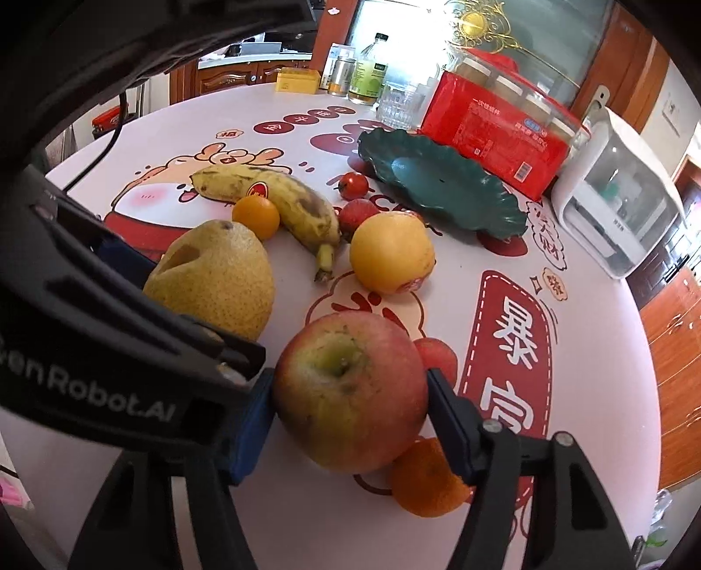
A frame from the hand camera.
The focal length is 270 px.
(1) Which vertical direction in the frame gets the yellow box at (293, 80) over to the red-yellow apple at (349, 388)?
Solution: Down.
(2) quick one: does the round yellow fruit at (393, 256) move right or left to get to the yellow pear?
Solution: Left.
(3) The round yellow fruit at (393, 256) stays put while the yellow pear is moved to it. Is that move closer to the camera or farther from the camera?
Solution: Farther.
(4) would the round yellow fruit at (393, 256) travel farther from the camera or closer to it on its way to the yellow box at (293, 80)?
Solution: Farther.
